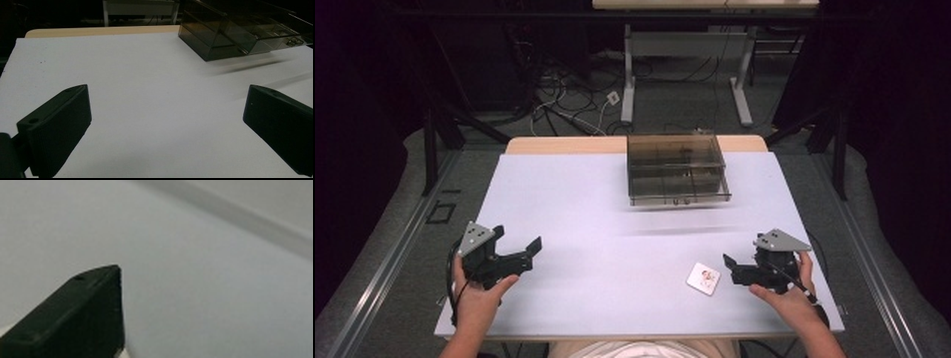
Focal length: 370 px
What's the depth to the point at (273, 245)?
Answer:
Looks like 0.202 meters.
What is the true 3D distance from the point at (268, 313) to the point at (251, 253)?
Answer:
Estimated: 0.038 meters.
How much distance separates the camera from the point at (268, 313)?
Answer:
It's 0.177 meters away.
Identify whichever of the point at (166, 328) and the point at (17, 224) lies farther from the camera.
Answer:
The point at (17, 224), it's more distant.
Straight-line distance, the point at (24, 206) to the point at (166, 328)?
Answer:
Straight line: 0.113 meters.
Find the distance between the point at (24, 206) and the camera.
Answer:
The point at (24, 206) sits about 0.228 meters away.
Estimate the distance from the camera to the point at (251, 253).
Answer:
0.199 meters.
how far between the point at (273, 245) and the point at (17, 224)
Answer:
I get 0.142 meters.
